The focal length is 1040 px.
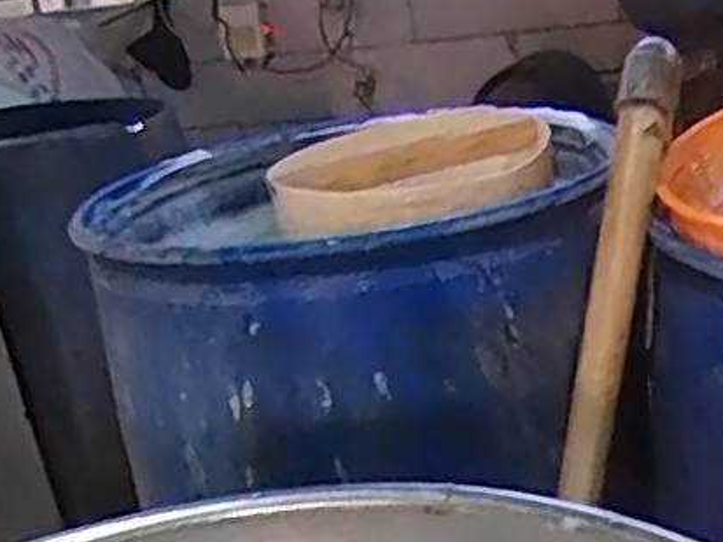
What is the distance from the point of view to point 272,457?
0.936 metres

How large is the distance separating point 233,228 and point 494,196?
0.482m

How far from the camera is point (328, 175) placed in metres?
1.018

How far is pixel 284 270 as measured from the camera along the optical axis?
2.867 ft

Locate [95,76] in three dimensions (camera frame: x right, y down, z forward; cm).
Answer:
(-65.8, -48.8, 269.0)

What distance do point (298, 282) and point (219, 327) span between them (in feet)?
0.277

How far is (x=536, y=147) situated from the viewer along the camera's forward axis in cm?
103.8

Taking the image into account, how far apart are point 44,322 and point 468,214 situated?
4.254ft

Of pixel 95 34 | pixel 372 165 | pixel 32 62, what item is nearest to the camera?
pixel 372 165

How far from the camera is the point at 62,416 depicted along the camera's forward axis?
200.4 cm

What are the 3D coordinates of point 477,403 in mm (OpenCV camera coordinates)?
(104, 119, 929)

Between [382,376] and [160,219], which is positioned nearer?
[382,376]

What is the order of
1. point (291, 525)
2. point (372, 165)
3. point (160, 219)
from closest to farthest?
point (291, 525) → point (372, 165) → point (160, 219)

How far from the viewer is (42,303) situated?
6.500 ft

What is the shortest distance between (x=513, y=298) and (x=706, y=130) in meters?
0.367

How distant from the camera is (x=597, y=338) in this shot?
93.2 cm

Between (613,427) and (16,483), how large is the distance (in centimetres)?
130.6

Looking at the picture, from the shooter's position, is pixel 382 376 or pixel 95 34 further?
pixel 95 34

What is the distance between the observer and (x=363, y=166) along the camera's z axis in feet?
3.390

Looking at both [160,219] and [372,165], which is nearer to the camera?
[372,165]

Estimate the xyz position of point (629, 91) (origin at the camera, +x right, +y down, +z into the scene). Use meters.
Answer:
(0.247, -0.166, 0.940)

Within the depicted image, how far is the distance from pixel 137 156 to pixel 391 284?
1.617 meters

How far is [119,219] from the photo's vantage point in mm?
1159
